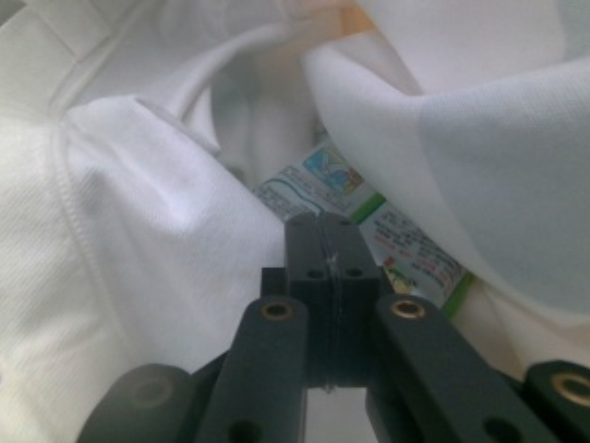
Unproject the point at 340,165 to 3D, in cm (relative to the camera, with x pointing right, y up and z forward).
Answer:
(2.2, 2.7, 19.4)

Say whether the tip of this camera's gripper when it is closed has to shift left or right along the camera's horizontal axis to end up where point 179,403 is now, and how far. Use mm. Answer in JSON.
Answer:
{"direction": "left", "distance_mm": 21}

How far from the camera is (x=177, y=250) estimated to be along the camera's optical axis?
0.126 m

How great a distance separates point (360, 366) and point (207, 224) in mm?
67

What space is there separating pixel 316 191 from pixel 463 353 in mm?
129

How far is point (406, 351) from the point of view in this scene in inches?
2.41

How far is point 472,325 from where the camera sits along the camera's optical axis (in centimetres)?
16.5

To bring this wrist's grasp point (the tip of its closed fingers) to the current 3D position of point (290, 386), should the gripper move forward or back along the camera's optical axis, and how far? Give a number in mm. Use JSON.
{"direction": "back", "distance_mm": 59}

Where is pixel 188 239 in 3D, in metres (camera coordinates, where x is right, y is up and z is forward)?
(-0.033, -0.005, 0.124)

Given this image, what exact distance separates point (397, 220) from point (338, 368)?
0.111 metres

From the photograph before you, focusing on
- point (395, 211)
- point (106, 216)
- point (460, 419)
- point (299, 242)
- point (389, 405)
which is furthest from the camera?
point (395, 211)

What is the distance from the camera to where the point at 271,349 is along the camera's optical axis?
6.1 centimetres

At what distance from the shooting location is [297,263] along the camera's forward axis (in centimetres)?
8.4

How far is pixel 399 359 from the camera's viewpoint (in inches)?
2.44

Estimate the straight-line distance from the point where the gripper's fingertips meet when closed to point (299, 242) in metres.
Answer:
0.019

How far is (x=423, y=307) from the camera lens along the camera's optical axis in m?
0.073

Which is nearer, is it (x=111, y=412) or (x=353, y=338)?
(x=111, y=412)

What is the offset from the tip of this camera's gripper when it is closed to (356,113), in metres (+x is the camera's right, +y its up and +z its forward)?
(0.018, 0.046, 0.036)

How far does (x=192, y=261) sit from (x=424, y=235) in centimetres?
10.0

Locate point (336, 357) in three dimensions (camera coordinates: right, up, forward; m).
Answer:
(0.008, -0.027, 0.079)

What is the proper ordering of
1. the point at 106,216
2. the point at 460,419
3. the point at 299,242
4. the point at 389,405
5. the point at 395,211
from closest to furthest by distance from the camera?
1. the point at 460,419
2. the point at 389,405
3. the point at 299,242
4. the point at 106,216
5. the point at 395,211

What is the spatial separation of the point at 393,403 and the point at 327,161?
13.8cm

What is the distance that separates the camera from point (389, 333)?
0.066m

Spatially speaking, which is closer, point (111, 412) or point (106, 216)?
point (111, 412)

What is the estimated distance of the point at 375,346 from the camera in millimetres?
78
